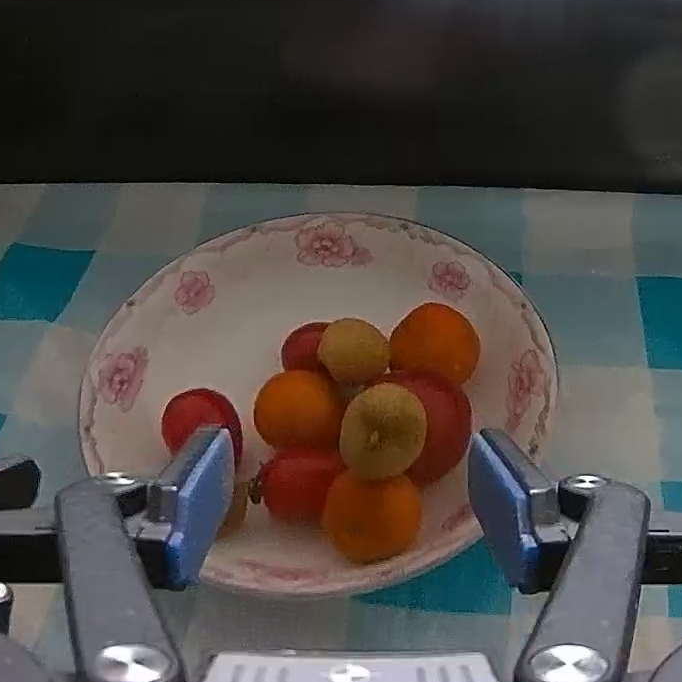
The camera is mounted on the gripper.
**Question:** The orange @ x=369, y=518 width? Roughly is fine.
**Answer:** About 3 centimeters

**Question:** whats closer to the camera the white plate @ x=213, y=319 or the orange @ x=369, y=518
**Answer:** The orange

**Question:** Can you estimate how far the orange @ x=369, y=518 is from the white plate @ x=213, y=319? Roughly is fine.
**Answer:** About 13 centimeters

